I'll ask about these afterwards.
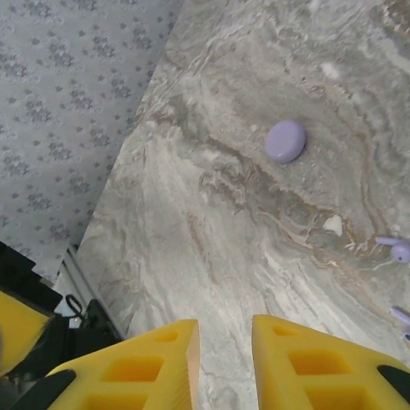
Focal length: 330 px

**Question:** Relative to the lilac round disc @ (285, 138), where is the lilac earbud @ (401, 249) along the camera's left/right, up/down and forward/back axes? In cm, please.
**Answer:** Right 7.2 centimetres; down 11.0 centimetres; back 10.7 centimetres

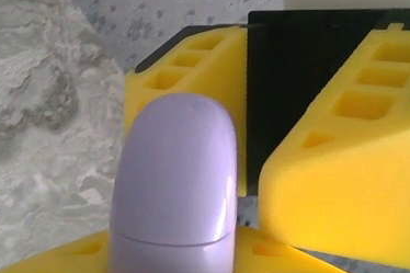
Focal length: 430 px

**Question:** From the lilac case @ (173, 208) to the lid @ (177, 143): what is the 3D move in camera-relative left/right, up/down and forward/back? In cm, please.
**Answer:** Right 0.1 centimetres; up 0.9 centimetres; forward 0.4 centimetres

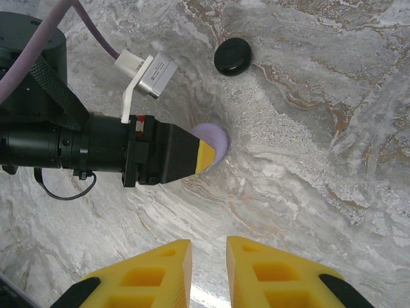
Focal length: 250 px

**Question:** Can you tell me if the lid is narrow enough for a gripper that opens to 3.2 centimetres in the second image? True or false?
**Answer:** True

